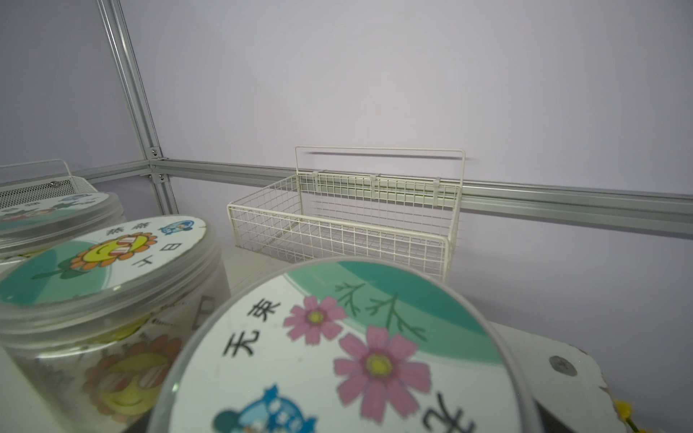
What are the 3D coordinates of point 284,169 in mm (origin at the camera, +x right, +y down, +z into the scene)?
(-111, -75, 464)

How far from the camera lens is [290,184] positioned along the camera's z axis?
1.437ft

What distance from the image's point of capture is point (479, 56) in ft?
0.92

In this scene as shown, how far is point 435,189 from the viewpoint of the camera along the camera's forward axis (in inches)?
13.01

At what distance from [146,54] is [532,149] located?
0.77 m

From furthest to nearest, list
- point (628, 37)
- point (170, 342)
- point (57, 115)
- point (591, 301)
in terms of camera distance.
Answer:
point (57, 115)
point (591, 301)
point (628, 37)
point (170, 342)

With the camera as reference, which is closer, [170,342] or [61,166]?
[170,342]

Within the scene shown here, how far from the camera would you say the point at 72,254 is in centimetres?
11.4

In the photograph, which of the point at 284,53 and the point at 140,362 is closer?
the point at 140,362

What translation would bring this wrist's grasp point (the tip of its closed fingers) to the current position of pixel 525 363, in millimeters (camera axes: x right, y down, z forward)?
(111, 36, 52)

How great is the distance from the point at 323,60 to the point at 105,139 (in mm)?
578

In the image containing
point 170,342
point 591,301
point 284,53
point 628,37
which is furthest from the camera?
point 284,53

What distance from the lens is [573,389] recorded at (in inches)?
5.20

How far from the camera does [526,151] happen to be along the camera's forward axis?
288 mm

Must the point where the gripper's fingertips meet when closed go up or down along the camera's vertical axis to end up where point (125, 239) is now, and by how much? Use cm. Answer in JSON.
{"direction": "up", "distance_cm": 3.7}

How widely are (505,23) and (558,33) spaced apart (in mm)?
51

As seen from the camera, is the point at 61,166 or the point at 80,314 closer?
the point at 80,314

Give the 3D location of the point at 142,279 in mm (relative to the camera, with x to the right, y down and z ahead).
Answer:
(-79, 25, 96)

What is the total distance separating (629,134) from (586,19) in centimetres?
11.6

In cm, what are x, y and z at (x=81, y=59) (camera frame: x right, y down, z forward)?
(-56.8, -30.7, 52.7)

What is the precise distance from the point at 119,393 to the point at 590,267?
444mm

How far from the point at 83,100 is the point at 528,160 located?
0.85 m

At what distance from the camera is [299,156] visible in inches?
17.37

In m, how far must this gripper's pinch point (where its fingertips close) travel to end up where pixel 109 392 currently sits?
0.10

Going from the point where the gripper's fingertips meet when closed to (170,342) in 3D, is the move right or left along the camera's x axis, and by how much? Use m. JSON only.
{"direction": "left", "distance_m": 0.076}

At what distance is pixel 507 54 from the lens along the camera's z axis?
0.881 feet

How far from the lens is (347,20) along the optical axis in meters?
0.33
